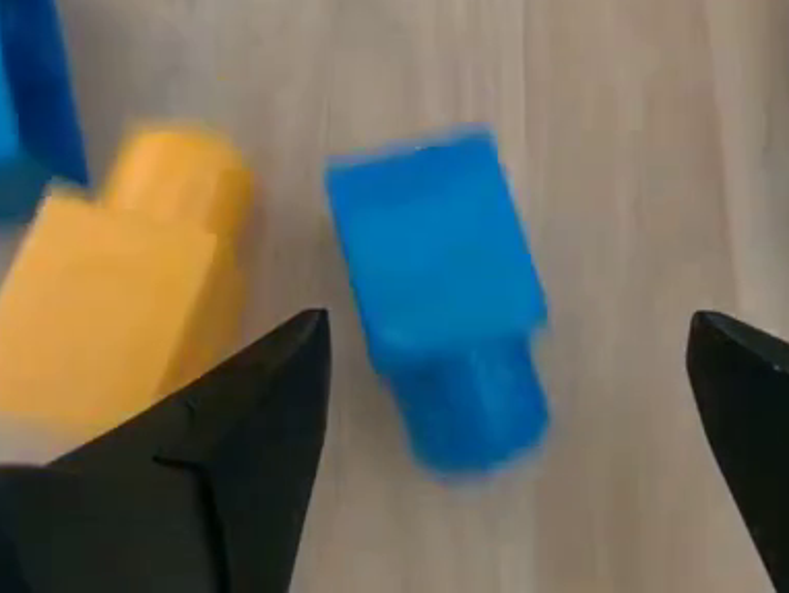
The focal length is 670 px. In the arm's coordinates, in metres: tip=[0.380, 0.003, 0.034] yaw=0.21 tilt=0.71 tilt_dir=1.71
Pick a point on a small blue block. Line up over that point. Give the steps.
Small blue block: at (438, 290)
Going straight down, the gripper lands at: (518, 338)
Offset right in the picture ≈ -0.013 m
Offset up in the picture ≈ 0.008 m
Picture right, in the arm's axes = (cos(yaw), sin(yaw)) = (cos(0.21), sin(0.21)) = (0.978, 0.208)
Picture up, in the arm's axes = (-sin(yaw), cos(yaw)) = (-0.208, 0.978)
Move = offset right · picture right + offset up · picture up = -0.013 · (0.978, 0.208) + 0.008 · (-0.208, 0.978) = (-0.014, 0.005) m
Goal = tip + move = (0.380, 0.003) + (-0.014, 0.005) = (0.366, 0.008) m
Length of the move = √((-0.014)² + 0.005²) = 0.015 m
Lined up to begin with (within 0.02 m)? 0.015 < 0.02, so yes
